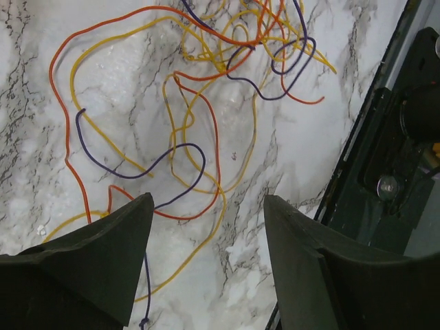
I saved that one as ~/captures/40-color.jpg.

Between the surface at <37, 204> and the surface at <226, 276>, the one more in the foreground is the surface at <37, 204>.
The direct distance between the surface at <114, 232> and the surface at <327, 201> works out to 23.7 cm.
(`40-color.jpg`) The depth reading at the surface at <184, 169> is 22.3 cm.
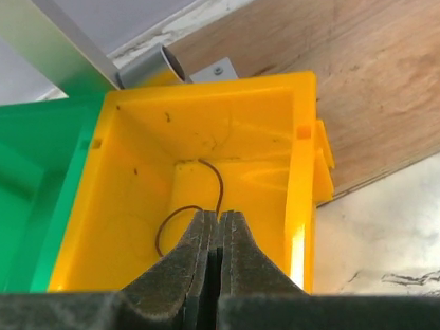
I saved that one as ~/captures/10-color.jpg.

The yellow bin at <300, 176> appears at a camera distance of 17.7 cm.
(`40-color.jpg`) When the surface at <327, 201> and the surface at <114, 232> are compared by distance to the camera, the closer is the surface at <114, 232>.
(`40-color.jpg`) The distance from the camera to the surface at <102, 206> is 20.2 cm.
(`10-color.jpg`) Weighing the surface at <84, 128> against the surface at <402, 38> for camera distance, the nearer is the surface at <84, 128>.
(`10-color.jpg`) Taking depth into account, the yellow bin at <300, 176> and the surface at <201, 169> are 11.8 cm apart.
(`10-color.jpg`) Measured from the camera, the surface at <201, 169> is 28.5 cm away.
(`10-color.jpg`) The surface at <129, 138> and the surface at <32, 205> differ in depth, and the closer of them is the surface at <129, 138>.
